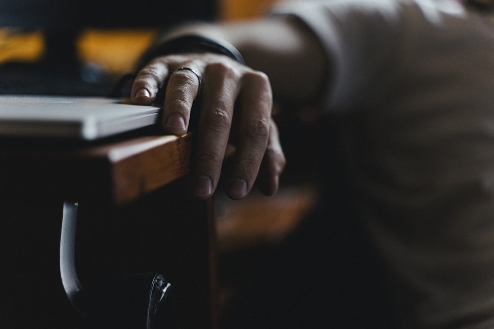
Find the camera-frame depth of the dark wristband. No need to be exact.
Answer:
48 centimeters
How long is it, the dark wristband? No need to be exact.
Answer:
7 centimeters
